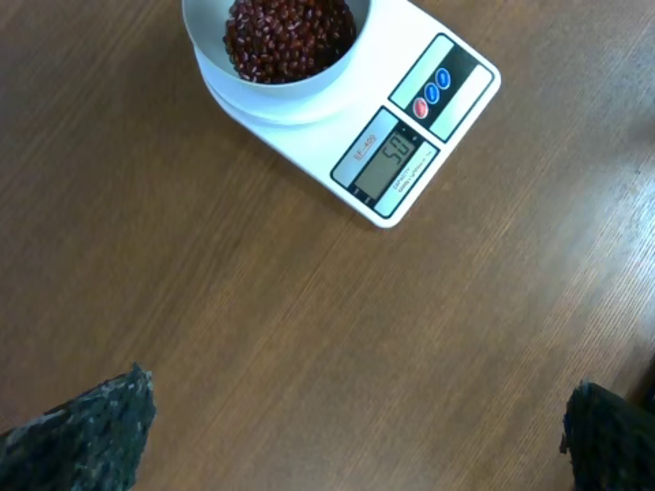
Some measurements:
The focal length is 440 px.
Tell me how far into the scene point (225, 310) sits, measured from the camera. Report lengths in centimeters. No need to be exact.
It's roughly 35 centimeters from the lens.
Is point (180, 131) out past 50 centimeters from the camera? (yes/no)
no
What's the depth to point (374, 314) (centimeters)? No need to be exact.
Its depth is about 34 centimeters.
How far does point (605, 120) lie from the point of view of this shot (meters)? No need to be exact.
Close to 0.33 meters.
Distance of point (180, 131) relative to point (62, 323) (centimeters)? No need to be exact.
Estimated: 18 centimeters.
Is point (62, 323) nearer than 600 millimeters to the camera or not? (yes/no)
yes
